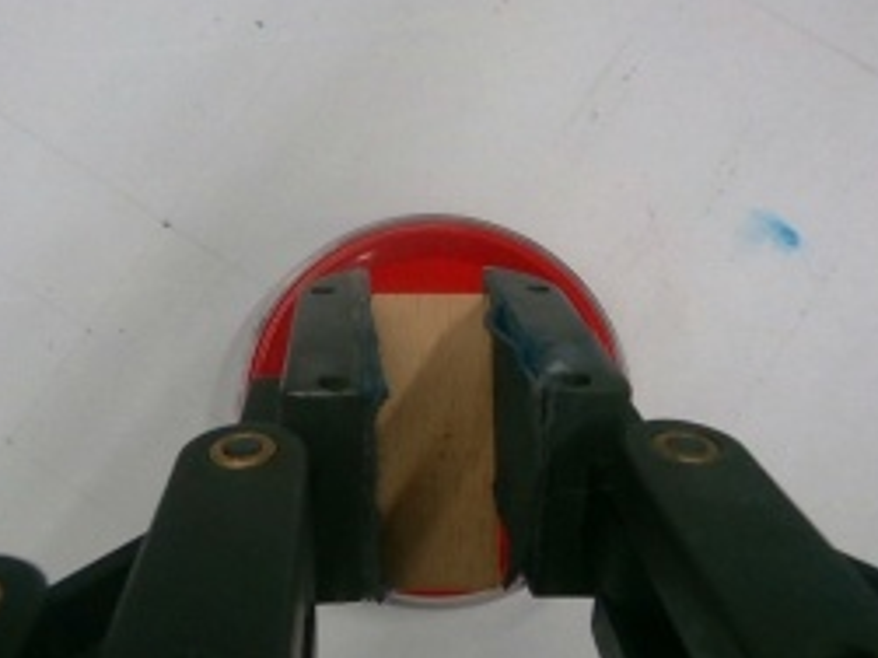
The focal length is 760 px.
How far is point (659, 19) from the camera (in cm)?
17.8
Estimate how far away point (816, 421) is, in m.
0.164
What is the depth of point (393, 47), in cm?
17.8
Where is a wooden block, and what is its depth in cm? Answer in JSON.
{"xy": [439, 512], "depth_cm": 9.3}
